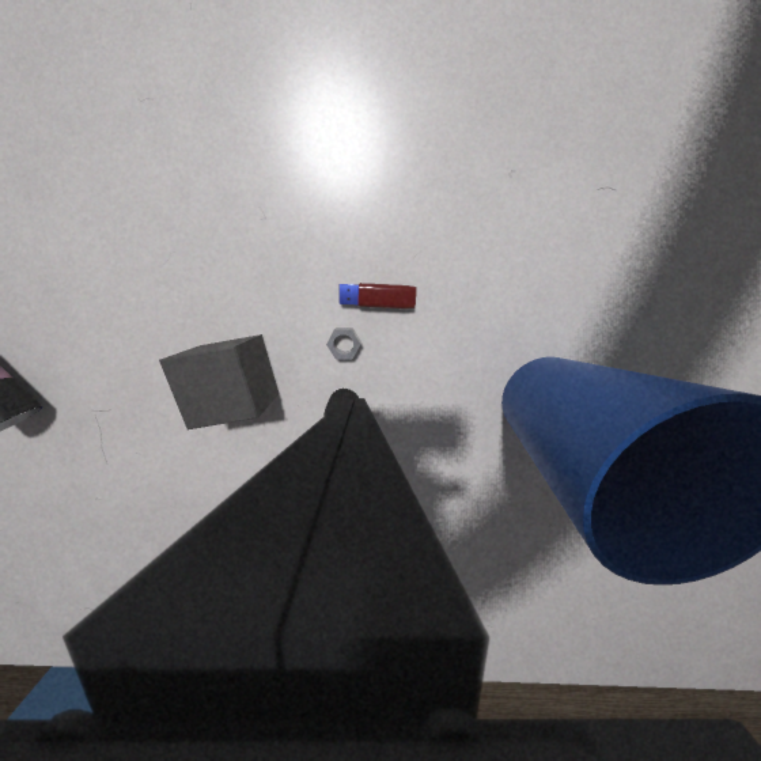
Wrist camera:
Input: lateral offset of the nut located at (344, 352) from the gripper fingers, in inches?
Output: left 0.5
Input: lateral offset of the USB stick located at (378, 295) from the gripper fingers, in inches?
Output: right 0.4
Input: lateral offset of the cube located at (222, 382) from the gripper fingers, in inches?
Output: left 3.0
Input: lateral offset of the cup located at (661, 481) from the gripper fingers, in inches?
Output: right 6.3
Input: lateral offset of the spot at (128, 570) from the gripper fingers, in inches?
Output: left 8.0
